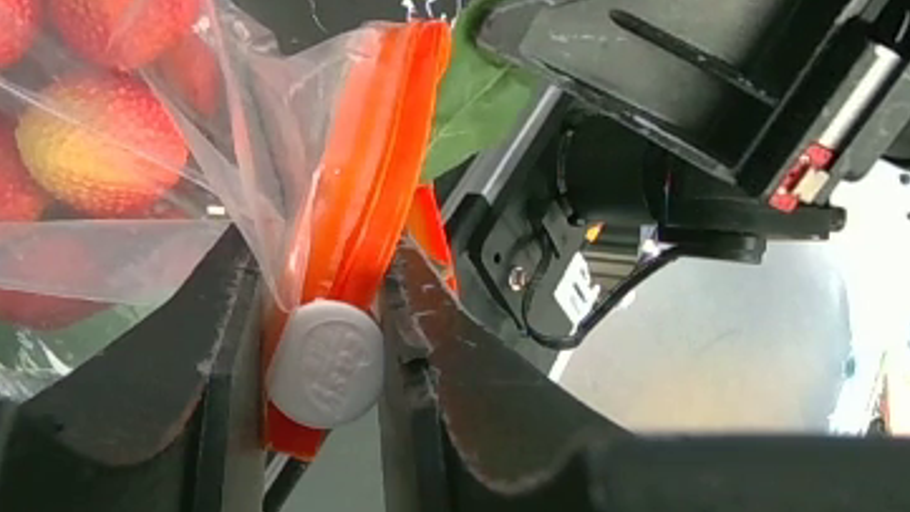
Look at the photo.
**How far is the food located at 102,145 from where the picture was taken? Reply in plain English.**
Relative to the camera, the food located at 102,145 sits at a depth of 22.7 cm.

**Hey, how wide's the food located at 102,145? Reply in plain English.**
A grasp on the food located at 102,145 requires a jaw opening of about 3.6 cm.

